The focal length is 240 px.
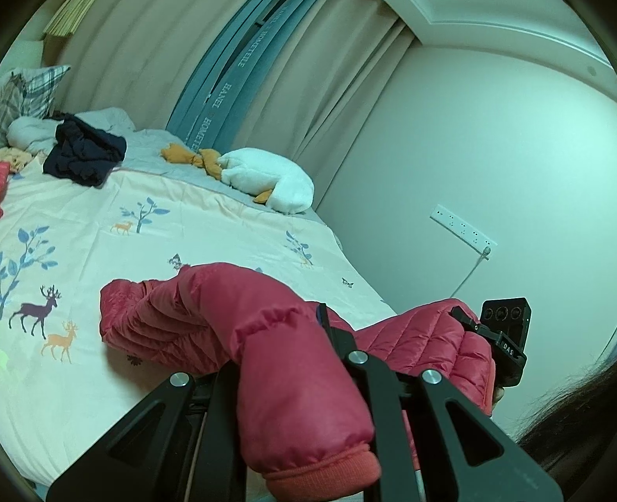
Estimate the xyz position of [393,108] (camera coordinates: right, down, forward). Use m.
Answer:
(0.633, -1.046, 1.477)

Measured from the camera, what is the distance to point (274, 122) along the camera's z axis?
4.604 ft

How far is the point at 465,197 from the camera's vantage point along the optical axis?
3.363 ft

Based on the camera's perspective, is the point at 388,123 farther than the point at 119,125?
Yes

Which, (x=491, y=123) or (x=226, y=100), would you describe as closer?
(x=491, y=123)

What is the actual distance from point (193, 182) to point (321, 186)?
1198 mm

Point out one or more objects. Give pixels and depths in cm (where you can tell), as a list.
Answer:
- bed (190, 216): 70.1 cm
- white plush duck (269, 184): 99.5 cm
- dark garment (85, 153)
- red puffer jacket (170, 313)

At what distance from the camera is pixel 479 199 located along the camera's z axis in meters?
0.966

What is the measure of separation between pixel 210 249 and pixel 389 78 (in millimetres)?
1921

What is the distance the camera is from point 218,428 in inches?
1.93

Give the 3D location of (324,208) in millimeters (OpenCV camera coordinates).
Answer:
(122, -328, 1854)

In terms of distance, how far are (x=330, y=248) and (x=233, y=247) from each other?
0.505 m

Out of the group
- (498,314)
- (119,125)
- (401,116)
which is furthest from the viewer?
(401,116)

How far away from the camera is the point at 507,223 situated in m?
0.835

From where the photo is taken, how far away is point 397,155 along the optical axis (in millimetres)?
1404

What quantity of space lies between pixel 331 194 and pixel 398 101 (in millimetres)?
911

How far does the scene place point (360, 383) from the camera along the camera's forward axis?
0.226 feet

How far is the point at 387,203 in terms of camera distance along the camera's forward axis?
1.412 metres
